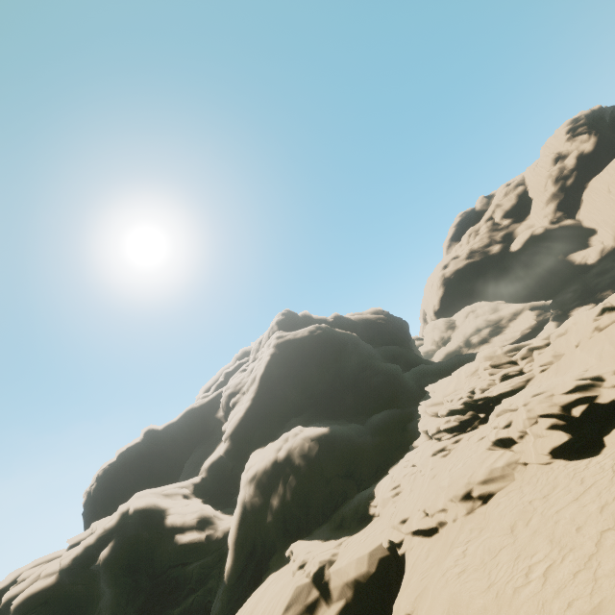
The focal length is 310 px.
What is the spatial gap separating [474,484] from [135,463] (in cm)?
5020

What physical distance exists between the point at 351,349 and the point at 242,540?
28.2m

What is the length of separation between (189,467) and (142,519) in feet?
58.5

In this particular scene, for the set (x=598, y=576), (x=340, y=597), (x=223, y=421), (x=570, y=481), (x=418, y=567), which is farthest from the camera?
(x=223, y=421)

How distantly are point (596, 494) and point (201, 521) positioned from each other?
26.2 m

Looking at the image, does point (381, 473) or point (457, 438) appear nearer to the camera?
point (457, 438)

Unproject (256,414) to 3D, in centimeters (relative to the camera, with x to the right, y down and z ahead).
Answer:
(-617, 1285, 3688)

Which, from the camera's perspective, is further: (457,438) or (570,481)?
(457,438)

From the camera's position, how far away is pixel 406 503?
15.1 meters

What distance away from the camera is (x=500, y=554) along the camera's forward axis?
7.61 m

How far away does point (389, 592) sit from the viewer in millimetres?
13219

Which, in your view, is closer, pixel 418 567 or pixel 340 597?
pixel 418 567

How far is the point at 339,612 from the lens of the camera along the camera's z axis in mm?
13281

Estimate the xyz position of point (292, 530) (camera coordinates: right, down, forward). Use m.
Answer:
(-1.02, 15.25, 20.98)

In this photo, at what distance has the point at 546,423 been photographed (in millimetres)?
11492

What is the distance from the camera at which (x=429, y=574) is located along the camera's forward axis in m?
9.52

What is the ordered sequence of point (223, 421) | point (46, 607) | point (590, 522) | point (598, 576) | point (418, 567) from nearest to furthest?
point (598, 576) < point (590, 522) < point (418, 567) < point (46, 607) < point (223, 421)

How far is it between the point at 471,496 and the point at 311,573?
363 inches

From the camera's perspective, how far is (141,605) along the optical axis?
67.9ft

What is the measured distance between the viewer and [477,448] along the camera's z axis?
14.6 metres

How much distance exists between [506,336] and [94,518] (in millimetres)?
84186

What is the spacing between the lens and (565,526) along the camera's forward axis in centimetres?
669

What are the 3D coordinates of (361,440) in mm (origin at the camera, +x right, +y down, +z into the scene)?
(4764, 11679, 26984)
